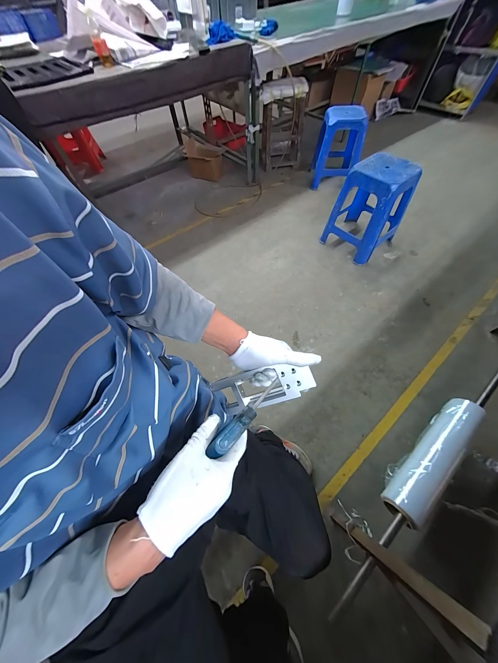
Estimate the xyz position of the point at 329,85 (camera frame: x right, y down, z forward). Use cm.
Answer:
(66.0, -201.7, 175.7)

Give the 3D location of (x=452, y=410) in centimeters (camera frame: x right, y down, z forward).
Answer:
(67.0, 26.1, 70.5)

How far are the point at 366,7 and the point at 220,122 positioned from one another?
1.221 meters

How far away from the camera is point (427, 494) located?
58.8 centimetres

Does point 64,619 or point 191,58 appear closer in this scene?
point 64,619

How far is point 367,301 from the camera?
44.48 inches

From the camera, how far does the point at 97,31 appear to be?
83.3 cm

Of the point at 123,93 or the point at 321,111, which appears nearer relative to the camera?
the point at 123,93

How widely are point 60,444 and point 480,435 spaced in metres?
1.216

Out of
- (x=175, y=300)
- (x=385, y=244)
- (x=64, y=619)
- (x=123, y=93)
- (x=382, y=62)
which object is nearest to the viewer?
(x=64, y=619)

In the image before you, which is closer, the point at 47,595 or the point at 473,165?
the point at 47,595

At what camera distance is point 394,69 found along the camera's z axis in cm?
153.1

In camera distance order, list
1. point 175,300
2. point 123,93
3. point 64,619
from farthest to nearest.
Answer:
point 123,93 > point 175,300 > point 64,619

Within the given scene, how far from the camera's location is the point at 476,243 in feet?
3.850

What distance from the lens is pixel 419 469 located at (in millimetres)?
628

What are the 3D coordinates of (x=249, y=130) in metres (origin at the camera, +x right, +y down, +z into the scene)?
(0.003, -1.299, 1.384)

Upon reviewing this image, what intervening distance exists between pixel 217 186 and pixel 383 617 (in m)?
2.340

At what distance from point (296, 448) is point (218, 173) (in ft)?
6.325

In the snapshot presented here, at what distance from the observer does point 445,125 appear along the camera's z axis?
1.596 meters

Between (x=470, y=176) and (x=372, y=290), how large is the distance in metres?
1.059

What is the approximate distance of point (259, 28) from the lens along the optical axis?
1.203 meters

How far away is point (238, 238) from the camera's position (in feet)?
4.768

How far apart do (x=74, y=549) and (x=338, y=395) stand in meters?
0.927
